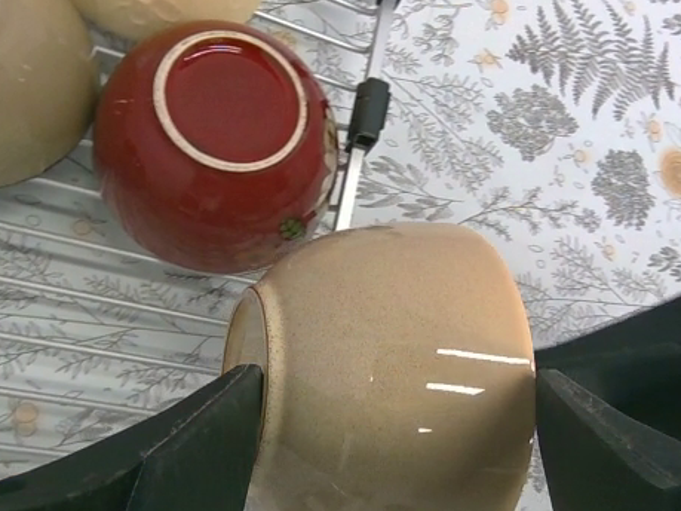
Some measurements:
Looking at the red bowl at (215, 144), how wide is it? About 0.103 m.
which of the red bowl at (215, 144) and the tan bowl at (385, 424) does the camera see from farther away The red bowl.
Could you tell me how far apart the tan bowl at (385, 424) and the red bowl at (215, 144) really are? About 0.144 m.
